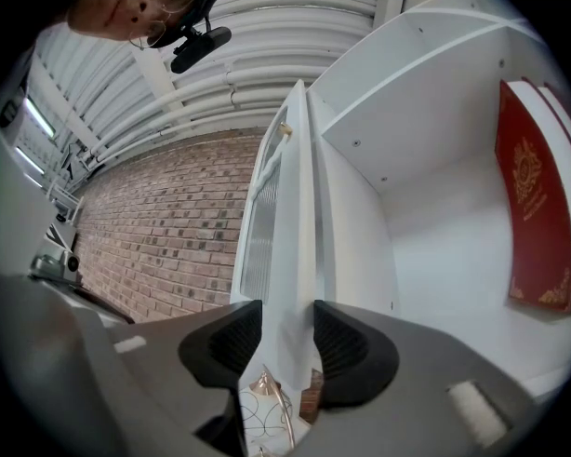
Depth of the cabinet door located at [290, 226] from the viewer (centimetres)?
Around 12.8 cm.
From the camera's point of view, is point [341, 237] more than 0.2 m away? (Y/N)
N.
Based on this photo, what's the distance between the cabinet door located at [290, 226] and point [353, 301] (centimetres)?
Around 10.2 cm.
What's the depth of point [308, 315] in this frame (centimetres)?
Around 9.8 cm.
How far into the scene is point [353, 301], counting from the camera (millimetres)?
Around 128 mm.
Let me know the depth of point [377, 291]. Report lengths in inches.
Around 5.8 in.
